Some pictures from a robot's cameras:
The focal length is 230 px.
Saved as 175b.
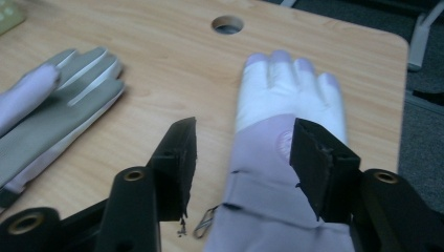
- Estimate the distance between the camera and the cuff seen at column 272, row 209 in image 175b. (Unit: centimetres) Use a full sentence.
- The cuff seen at column 272, row 209 in image 175b sits 16.6 centimetres from the camera.
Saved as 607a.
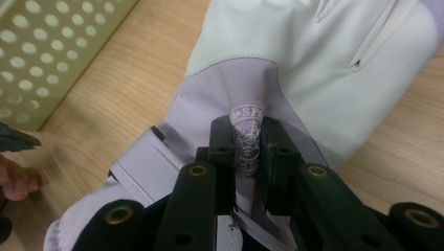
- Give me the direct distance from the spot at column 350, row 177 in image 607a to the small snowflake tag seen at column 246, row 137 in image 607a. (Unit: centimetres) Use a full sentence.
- From the spot at column 350, row 177 in image 607a to the small snowflake tag seen at column 246, row 137 in image 607a it is 9.5 centimetres.
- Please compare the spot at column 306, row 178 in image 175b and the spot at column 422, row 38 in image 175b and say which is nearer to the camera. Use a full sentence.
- Between the spot at column 306, row 178 in image 175b and the spot at column 422, row 38 in image 175b, the one more in the foreground is the spot at column 306, row 178 in image 175b.
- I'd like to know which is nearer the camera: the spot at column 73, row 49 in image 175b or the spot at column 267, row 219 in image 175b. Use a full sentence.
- Weighing the spot at column 73, row 49 in image 175b against the spot at column 267, row 219 in image 175b for camera distance, the nearer is the spot at column 267, row 219 in image 175b.
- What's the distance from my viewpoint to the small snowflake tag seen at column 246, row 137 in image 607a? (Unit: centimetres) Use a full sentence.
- From the look of it, the small snowflake tag seen at column 246, row 137 in image 607a is 9.1 centimetres from the camera.
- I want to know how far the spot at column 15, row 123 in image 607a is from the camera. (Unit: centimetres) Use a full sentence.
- The z-distance from the camera to the spot at column 15, row 123 in image 607a is 20.7 centimetres.
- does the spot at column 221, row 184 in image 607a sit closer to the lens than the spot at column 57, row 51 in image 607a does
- yes
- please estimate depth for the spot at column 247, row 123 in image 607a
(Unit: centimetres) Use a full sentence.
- The spot at column 247, row 123 in image 607a lies at roughly 9.1 centimetres from the camera.
